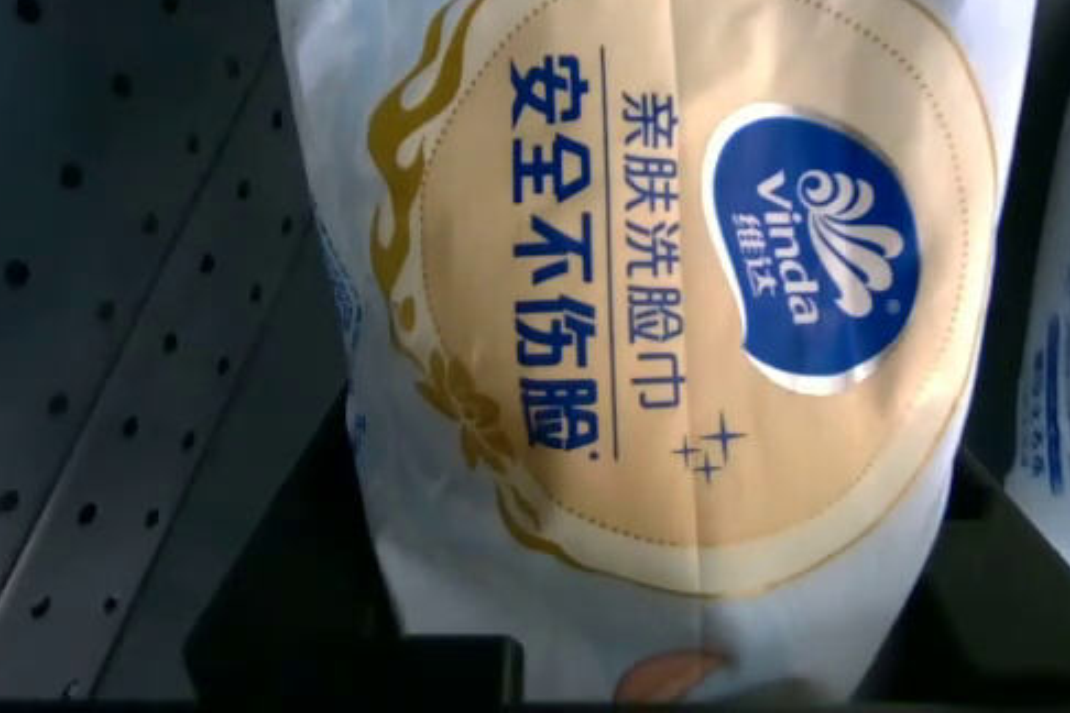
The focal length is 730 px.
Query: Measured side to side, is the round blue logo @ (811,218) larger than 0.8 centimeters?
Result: Yes.
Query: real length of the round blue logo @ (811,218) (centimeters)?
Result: 2.8 centimeters.
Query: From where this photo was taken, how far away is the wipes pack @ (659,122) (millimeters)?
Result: 69 millimeters.
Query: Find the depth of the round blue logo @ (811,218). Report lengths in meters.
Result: 0.070 meters.
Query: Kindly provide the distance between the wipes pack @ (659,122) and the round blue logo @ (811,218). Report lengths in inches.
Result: 0.7 inches.
